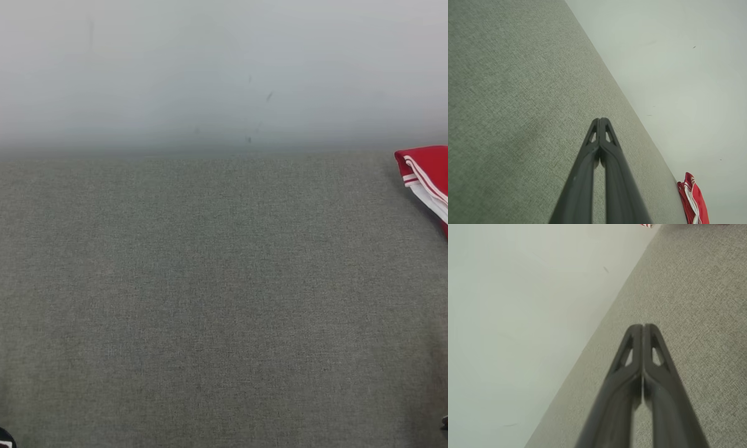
Between the point at (461,360) and the point at (522,255), the nearer to the camera turns out to be the point at (522,255).
Of the point at (581,335) and the point at (589,224), the one nearer the lens is the point at (589,224).
The scene depth at the point at (741,370) is 171 mm.
The point at (450,299) lies at roughly 591 mm from the camera.
The depth of the point at (485,422) is 773 mm.
